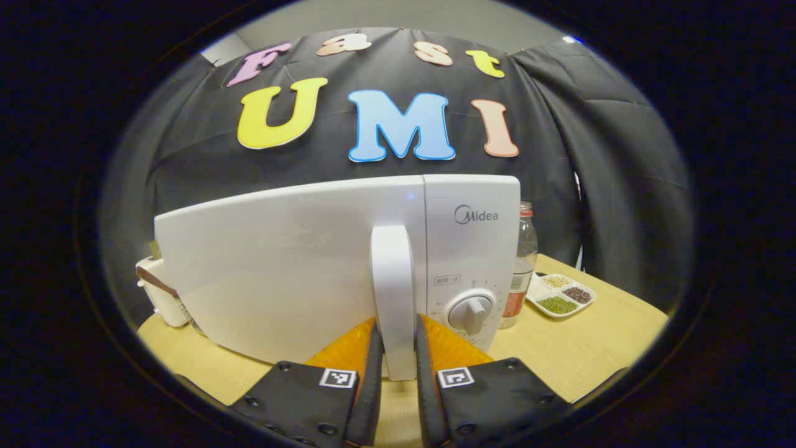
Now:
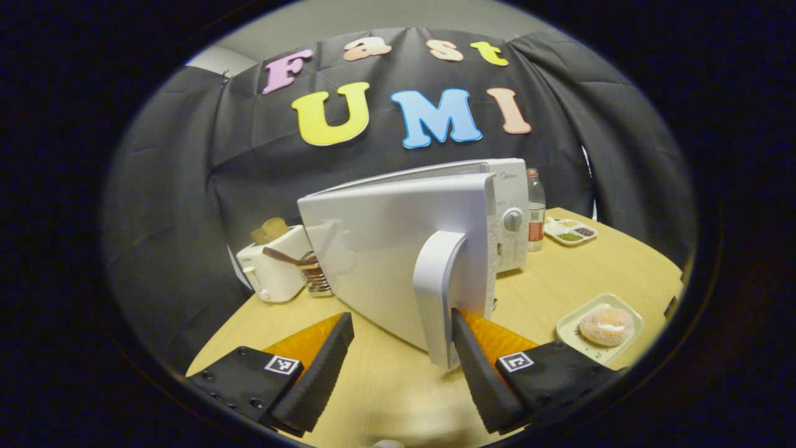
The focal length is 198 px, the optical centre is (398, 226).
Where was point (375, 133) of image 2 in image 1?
[319, 139]
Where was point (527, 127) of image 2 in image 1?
[514, 150]
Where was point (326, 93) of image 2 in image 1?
[279, 88]
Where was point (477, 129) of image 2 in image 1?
[451, 145]
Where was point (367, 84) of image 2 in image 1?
[325, 81]
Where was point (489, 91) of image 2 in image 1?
[474, 102]
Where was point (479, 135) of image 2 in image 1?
[451, 154]
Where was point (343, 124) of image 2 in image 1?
[283, 125]
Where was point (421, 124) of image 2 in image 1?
[378, 131]
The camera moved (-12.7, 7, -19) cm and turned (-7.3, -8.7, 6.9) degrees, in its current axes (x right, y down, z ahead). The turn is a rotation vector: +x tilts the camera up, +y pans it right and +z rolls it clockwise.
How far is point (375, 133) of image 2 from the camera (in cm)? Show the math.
Match in image 1: (319, 139)
Lens distortion: too large to triangulate
Depth by eye ~ 71.4 cm
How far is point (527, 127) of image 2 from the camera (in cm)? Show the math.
Match in image 1: (514, 150)
Lens distortion: too large to triangulate
Depth by eye ~ 71.3 cm
